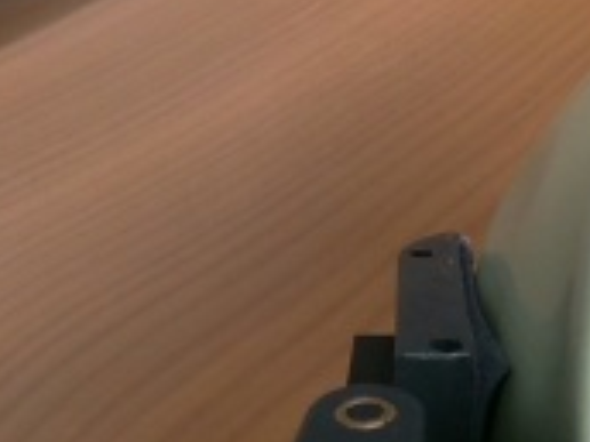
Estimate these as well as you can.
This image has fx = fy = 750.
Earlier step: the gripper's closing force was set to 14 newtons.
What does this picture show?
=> It shows a dark gripper finger over a brown, wood-grained surface, next to a smooth, pale grey-green object.
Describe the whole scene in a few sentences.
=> A brown surface with a wood-like grain fills most of the view, with its streaks running diagonally. A dark gripper part reaches up from the bottom, to the right of the middle. Along the right edge is a smooth, pale grey-green object with a curved outline, only partly in view.
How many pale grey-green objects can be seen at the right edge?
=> There is one pale grey-green object at the right edge.
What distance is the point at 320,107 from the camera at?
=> Looking through the camera, the point at 320,107 is about 17.4 cm away.
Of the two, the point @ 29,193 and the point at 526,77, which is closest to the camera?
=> In the depth comparison of the point @ 29,193 and the point at 526,77, the closer one is the point @ 29,193.
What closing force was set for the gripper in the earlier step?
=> The closing force was set to 14 newtons.
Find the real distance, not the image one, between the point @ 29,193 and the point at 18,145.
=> Taking depth into account, the point @ 29,193 and the point at 18,145 are 1.0 cm apart.
